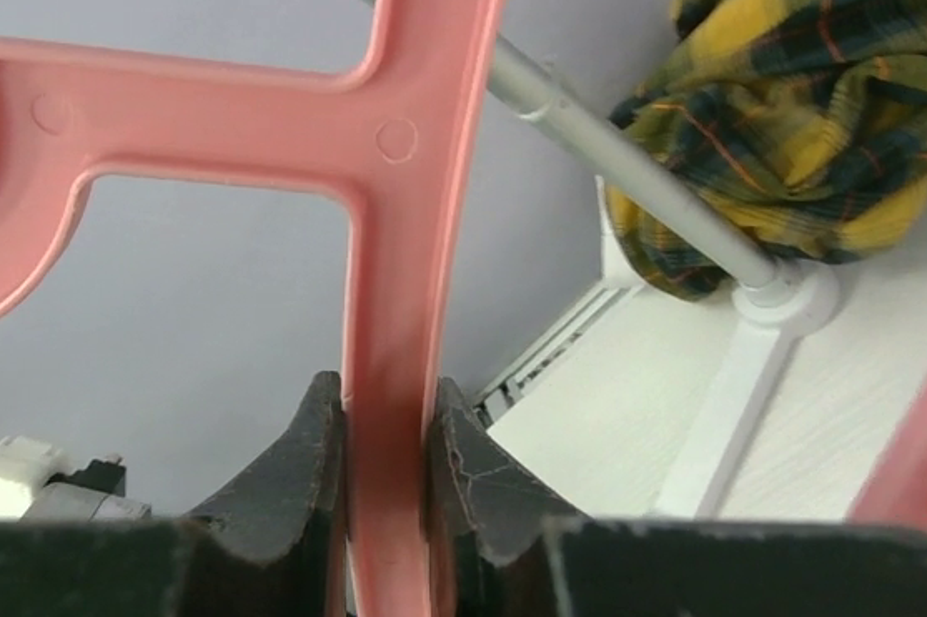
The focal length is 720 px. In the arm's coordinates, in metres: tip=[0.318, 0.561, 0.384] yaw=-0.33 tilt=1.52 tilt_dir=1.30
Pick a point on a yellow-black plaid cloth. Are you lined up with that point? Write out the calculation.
Yellow-black plaid cloth: pixel (866, 14)
Going straight down, the gripper lands at: (391, 387)
Gap right in the picture ≈ 0.103 m
Gap up in the picture ≈ 0.264 m
Picture right, in the arm's axes = (cos(yaw), sin(yaw)) = (cos(-0.33), sin(-0.33)) = (0.946, -0.324)
Picture up, in the arm's axes = (-sin(yaw), cos(yaw)) = (0.324, 0.946)
Move = gap right × picture right + gap up × picture up = 0.103 × (0.946, -0.324) + 0.264 × (0.324, 0.946) = (0.183, 0.216) m
Goal = tip + move = (0.318, 0.561) + (0.183, 0.216) = (0.501, 0.777) m
Length of the move = √(0.183² + 0.216²) = 0.283 m
Lined up (within 0.02 m)? 0.283 ≥ 0.02, so no
